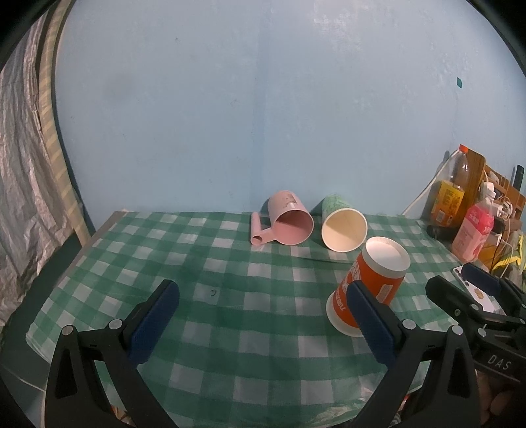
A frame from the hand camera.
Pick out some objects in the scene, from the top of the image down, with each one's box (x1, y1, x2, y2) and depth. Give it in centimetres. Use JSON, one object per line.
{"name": "pink mug", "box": [251, 191, 314, 245], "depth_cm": 38.8}
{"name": "green cup", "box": [322, 194, 368, 253], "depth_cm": 38.6}
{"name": "orange canister", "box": [326, 237, 410, 336], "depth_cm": 16.9}

